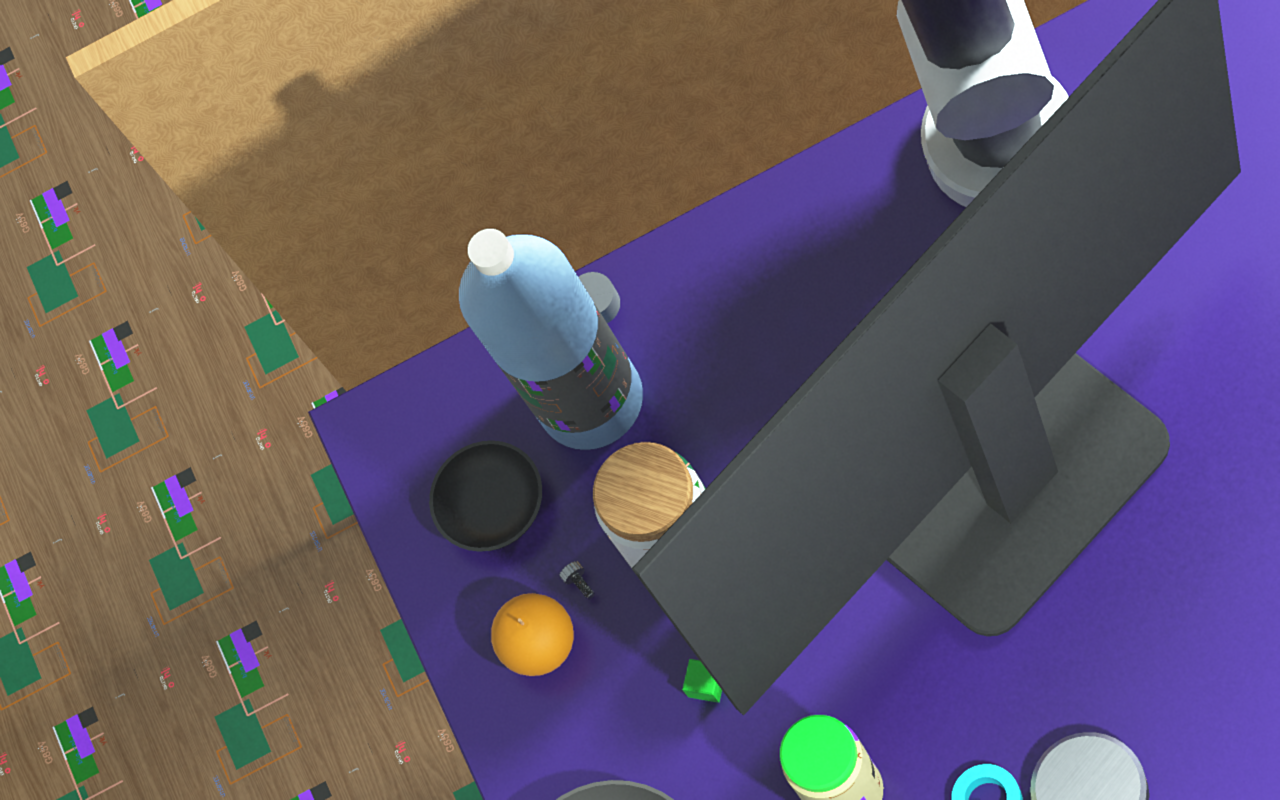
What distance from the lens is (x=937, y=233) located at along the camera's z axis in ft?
8.63

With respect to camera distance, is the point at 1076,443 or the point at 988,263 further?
the point at 1076,443

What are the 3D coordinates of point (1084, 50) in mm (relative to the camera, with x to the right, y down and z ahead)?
(360, -283, 2657)

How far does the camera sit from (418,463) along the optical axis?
2661 mm

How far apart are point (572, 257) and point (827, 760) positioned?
82.6cm

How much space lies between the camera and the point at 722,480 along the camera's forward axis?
2120 millimetres

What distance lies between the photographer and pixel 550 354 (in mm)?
2449

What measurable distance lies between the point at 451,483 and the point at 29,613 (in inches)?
36.61

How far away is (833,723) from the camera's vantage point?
2.38 m

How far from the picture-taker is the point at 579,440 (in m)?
2.61

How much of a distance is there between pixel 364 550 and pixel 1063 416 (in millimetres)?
1026

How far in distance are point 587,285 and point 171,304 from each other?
0.96 metres

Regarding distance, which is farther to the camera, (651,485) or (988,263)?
(651,485)

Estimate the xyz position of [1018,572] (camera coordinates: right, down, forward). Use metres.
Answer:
(0.289, 0.132, 2.505)

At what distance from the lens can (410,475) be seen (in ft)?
8.72

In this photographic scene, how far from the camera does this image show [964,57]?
2419mm
